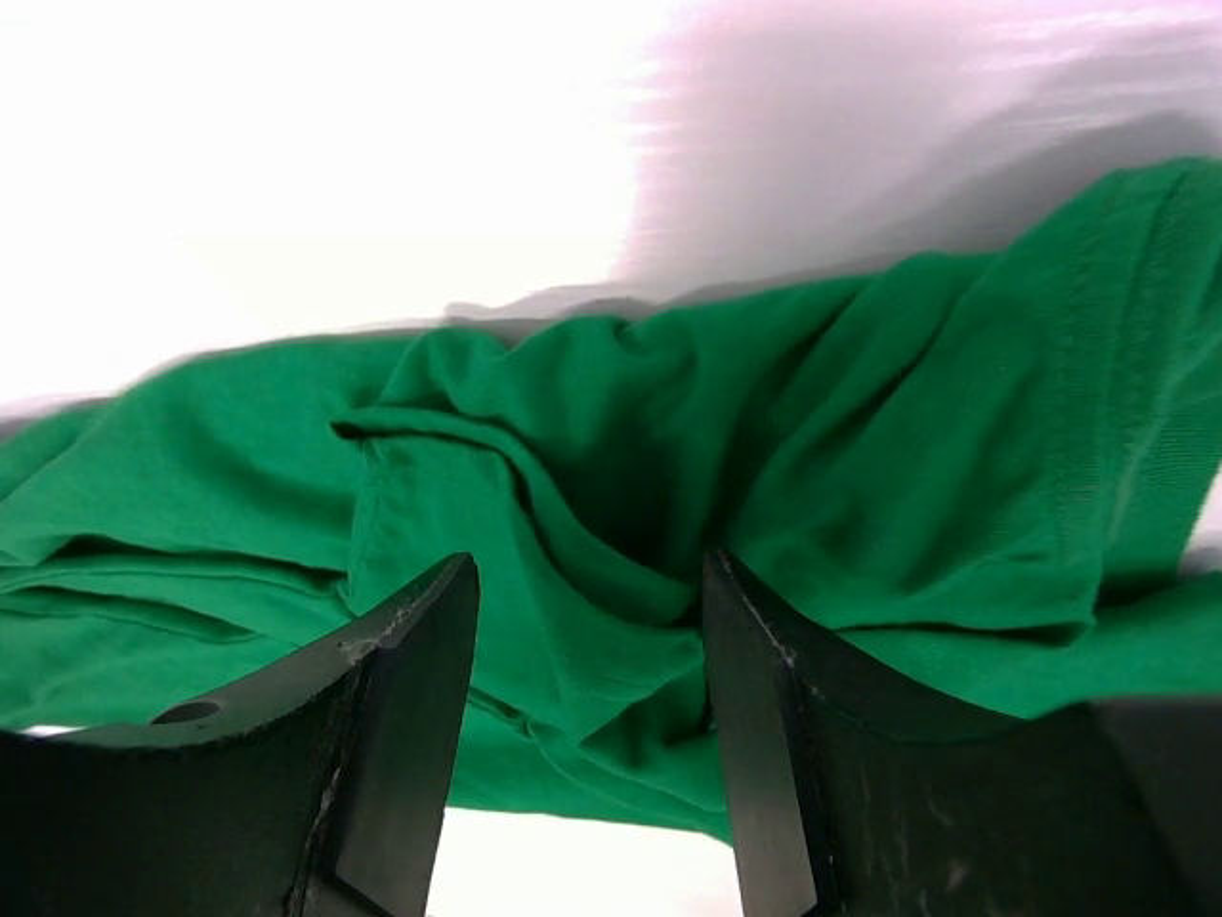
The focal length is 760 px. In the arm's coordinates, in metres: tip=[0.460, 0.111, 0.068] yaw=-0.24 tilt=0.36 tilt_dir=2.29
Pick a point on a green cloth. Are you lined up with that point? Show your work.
Green cloth: pixel (961, 453)
Going straight down, the gripper lands at: (618, 496)
Offset right in the image ≈ 0.061 m
Offset up in the image ≈ 0.034 m
Image right, in the arm's axes = (cos(yaw), sin(yaw)) = (cos(-0.24), sin(-0.24)) = (0.971, -0.238)
Image up, in the arm's axes = (-sin(yaw), cos(yaw)) = (0.238, 0.971)
Move = offset right × image right + offset up × image up = 0.061 × (0.971, -0.238) + 0.034 × (0.238, 0.971) = (0.067, 0.018) m
Goal = tip + move = (0.460, 0.111) + (0.067, 0.018) = (0.527, 0.129) m
Length of the move = √(0.067² + 0.018²) = 0.069 m
Lined up (within 0.02 m)? 0.069 ≥ 0.02, so no
